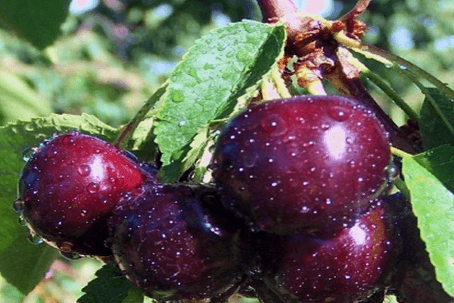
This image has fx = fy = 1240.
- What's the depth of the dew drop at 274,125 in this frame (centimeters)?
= 16.9
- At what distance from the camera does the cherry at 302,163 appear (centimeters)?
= 16.8
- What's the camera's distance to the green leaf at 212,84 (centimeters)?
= 18.4
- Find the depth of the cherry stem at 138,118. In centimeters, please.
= 19.9
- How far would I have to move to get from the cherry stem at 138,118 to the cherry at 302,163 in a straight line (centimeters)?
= 4.0
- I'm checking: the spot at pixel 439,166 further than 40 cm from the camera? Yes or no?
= No.
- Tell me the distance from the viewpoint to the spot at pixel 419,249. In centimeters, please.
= 18.1
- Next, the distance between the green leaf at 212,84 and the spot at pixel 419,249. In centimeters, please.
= 3.9
